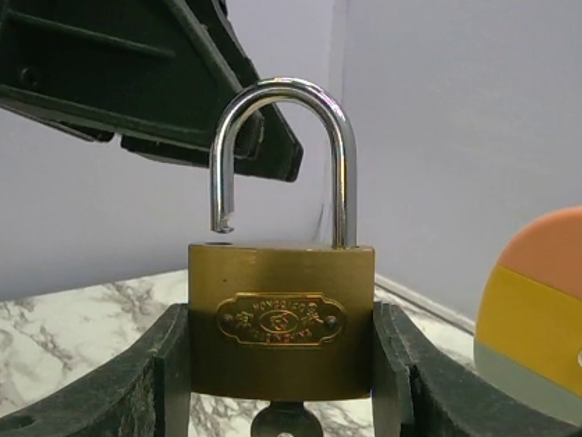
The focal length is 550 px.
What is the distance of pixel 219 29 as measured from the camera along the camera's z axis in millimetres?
202

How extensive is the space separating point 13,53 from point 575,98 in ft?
2.146

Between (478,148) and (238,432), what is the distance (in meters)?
0.502

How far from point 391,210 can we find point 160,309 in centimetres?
40.2

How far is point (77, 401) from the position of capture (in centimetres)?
8.3

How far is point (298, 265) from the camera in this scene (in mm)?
133

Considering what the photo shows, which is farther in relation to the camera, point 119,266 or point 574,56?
point 119,266

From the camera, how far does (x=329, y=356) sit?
0.433ft

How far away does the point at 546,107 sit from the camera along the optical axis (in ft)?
2.238

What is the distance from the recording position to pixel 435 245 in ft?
2.726

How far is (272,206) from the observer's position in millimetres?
960

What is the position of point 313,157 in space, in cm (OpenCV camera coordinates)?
(4.1, -10.7, 98.1)

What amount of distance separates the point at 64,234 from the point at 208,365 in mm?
676

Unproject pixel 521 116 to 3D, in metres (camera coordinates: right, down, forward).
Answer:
(0.300, -0.133, 0.707)

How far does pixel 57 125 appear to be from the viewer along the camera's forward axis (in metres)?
0.195

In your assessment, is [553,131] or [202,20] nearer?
[202,20]

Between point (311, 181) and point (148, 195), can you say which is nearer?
point (148, 195)
